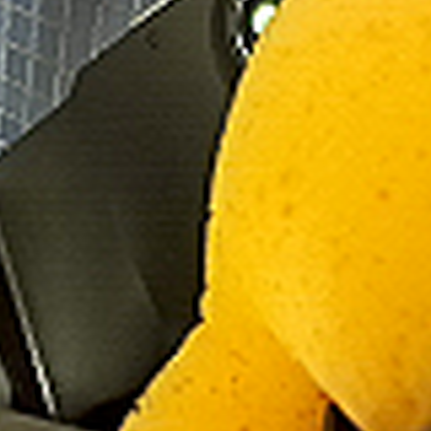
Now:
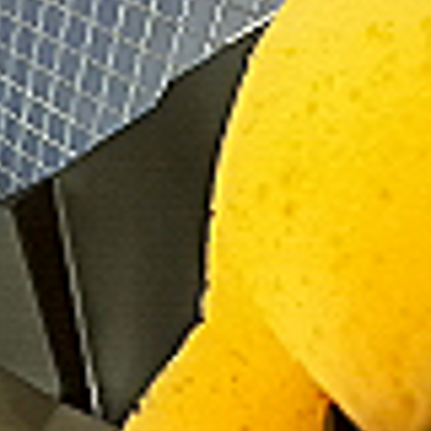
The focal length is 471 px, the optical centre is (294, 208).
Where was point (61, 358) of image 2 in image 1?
[8, 361]
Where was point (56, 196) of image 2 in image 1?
out of view
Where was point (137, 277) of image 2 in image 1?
[75, 272]
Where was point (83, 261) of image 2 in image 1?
[20, 260]
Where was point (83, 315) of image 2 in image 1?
[29, 320]
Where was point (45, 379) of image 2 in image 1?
out of view
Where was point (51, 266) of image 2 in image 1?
out of view
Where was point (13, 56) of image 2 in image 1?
out of view
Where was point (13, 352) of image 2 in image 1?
out of view
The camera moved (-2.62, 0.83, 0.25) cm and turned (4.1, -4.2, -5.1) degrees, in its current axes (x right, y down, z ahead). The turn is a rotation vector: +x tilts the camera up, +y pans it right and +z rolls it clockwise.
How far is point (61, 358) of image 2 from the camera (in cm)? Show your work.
Match in image 1: (8, 361)
Lens distortion: small
Corrected for the turn = (8, 361) rotated by (-4.1, 4.2, 5.1) degrees = (34, 367)
Parallax in x = 34 - 61 = -27 px
Pixels from centre = 34 - 294 = -260 px
Depth = (focal length * move right - pixels from centre * move ahead) / parallax = (471 * (-2.62) - (-260) * 0.25) / (-27) = (-1234.02 - (-65)) / (-27) = -1169.02 / (-27) = 43.3 cm
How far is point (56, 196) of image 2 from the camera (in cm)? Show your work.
Match in image 1: out of view, so can't triangulate
Estimated depth: about 46.7 cm
